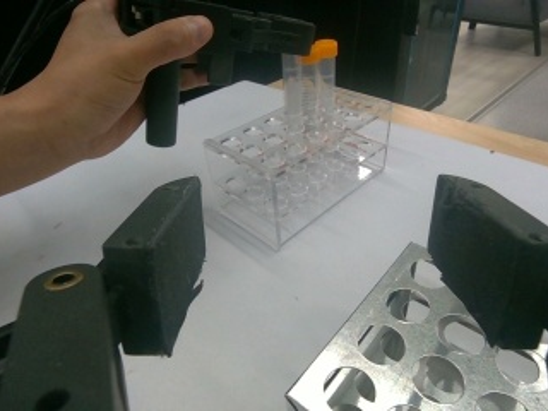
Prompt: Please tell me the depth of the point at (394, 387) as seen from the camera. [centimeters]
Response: Depth: 13 cm.

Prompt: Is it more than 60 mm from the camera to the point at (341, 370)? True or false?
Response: true

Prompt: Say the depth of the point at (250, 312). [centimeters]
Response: About 25 cm from the camera.

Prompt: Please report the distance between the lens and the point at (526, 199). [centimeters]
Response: Roughly 32 cm.

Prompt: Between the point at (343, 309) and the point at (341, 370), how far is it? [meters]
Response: ~0.11 m

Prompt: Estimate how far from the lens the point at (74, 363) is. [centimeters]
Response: About 5 cm from the camera.

